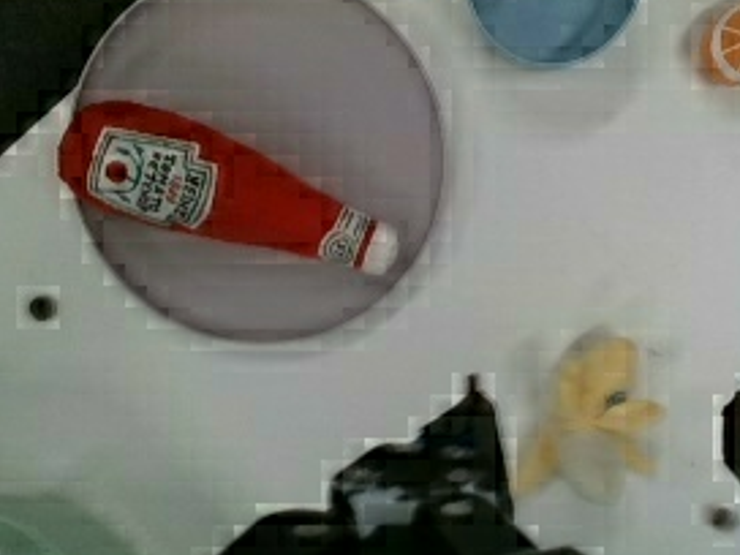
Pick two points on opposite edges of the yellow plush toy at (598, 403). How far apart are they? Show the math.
Actual size ~ 10.7 cm
Opposite edges: (581, 494), (611, 336)
Apparent size = sqrt((611 - 581)**2 + (494 - 336)**2) = 161 px
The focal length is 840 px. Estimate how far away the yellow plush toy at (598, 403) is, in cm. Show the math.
Depth = focal length * actual size / apparent size = 840 * 10.7 / 161 = 55.8 cm
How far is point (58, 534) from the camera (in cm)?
55.5
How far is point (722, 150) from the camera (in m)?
0.569
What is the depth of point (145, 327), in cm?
55.8
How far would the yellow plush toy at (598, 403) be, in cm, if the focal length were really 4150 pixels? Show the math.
Depth = focal length * actual size / apparent size = 4150 * 10.7 / 161 = 275.8 cm
